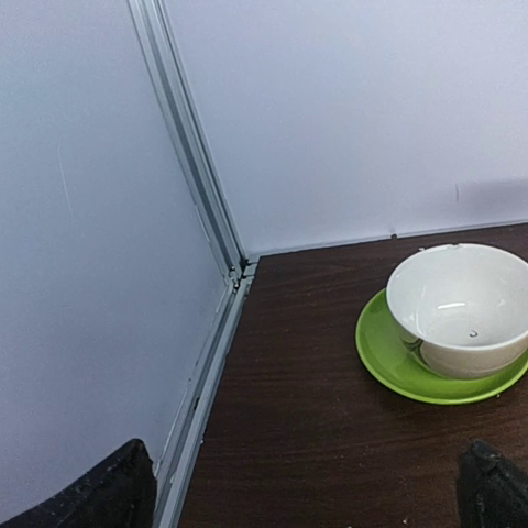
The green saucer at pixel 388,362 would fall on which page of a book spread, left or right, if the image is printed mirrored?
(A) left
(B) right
A
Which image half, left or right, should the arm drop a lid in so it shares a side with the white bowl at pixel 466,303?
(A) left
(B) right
B
